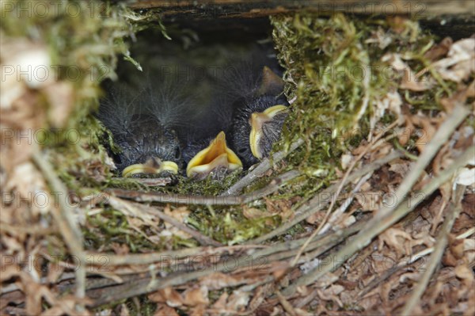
What's the 3D distance the bare stick located at column 207, row 199 to the dry brown leaf located at column 167, row 297?
[a] 0.013 m [b] 0.027 m [c] 0.114 m [d] 0.055 m
b
Checking: how far is the dry brown leaf located at column 167, row 297 from my camera right now?
[a] 0.161 m [b] 0.090 m
a
how far is it the surface at column 328, row 267 to the surface at column 32, row 81
[a] 0.133 m [b] 0.072 m
b
What's the camera's distance to the bare stick located at column 207, row 199?
[a] 0.337 m [b] 0.094 m [c] 0.178 m
c
Note to self: check how much farther the surface at column 157, row 112 is from the camera than the surface at column 328, row 267.
[a] 0.017 m [b] 0.065 m [c] 0.033 m
b
Is the separation between the surface at column 32, row 81 and the camera under 0.19 m?
[a] Yes [b] No
a
Camera distance of the surface at column 84, row 164?
[a] 0.164 m [b] 0.104 m
a
